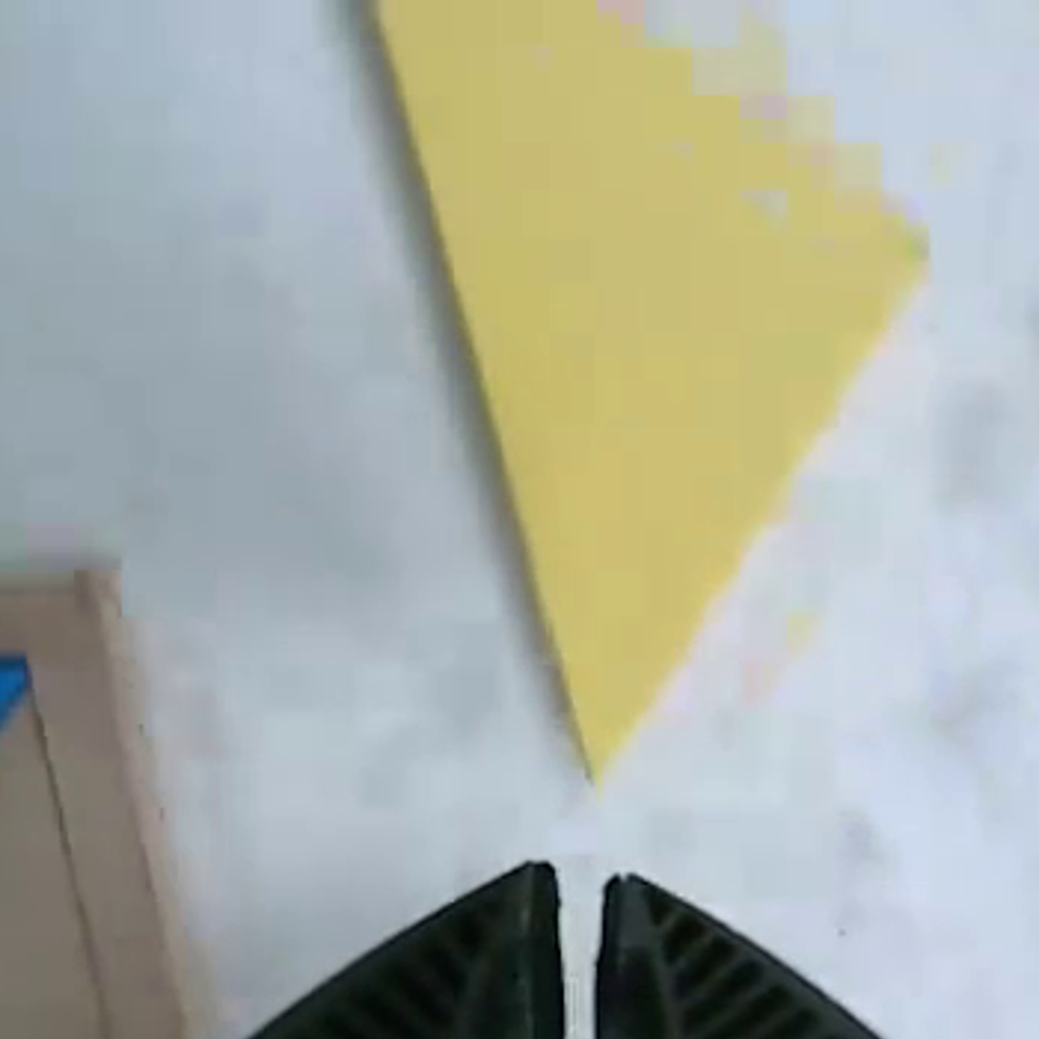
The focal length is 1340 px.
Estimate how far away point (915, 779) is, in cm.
16.9
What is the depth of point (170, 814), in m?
0.18
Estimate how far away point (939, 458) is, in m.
0.15
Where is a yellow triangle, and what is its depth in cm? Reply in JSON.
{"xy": [678, 274], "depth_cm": 14.9}
